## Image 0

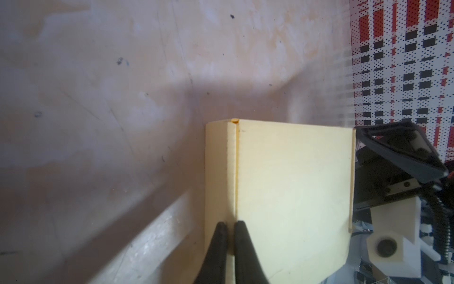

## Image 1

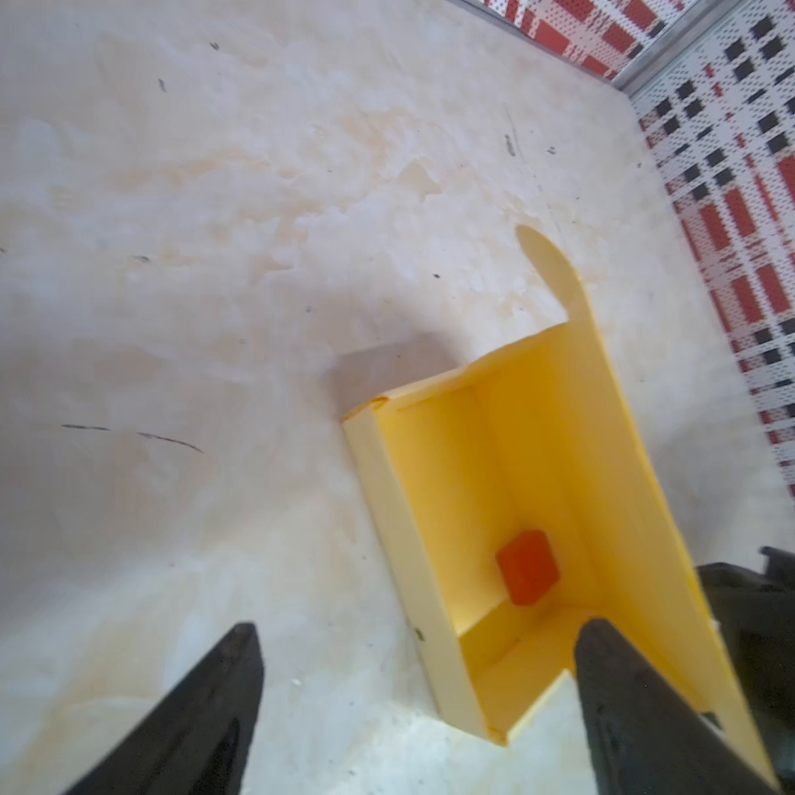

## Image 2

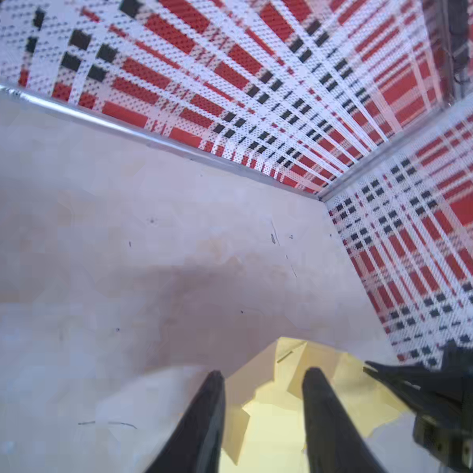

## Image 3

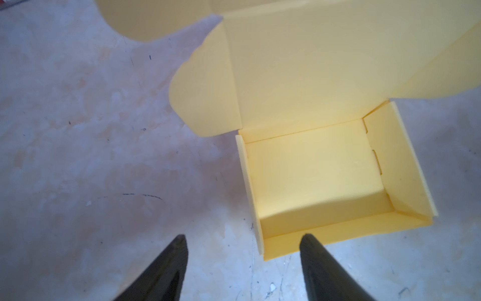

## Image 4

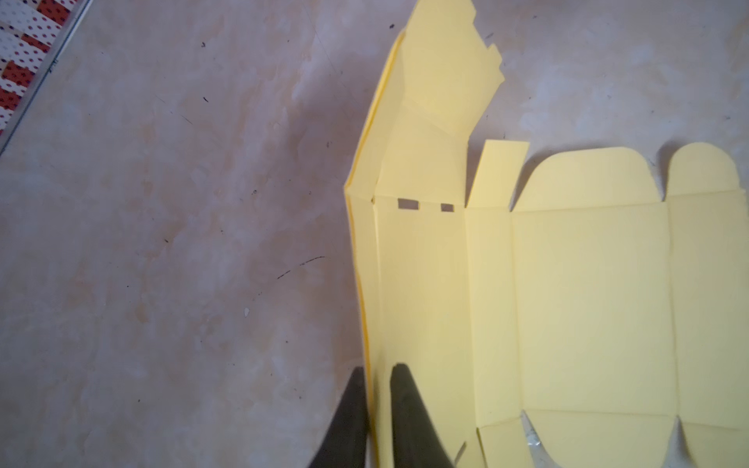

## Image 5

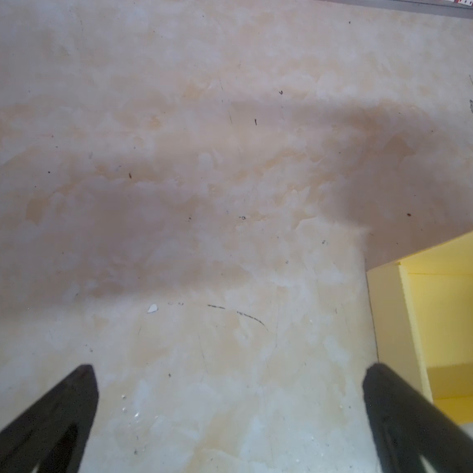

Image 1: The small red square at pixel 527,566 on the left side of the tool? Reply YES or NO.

NO

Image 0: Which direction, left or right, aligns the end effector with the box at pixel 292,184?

Right!

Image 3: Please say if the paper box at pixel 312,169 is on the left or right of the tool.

Right, that's it.

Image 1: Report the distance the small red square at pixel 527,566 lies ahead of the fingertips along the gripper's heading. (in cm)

13.2 centimetres more.

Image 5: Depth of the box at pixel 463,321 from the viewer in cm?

It's roughly 26.2 centimetres from the lens.

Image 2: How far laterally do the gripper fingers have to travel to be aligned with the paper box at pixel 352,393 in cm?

8.4 centimetres right, more or less.

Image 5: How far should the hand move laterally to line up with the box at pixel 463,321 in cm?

Looks like 22.1 centimetres right.

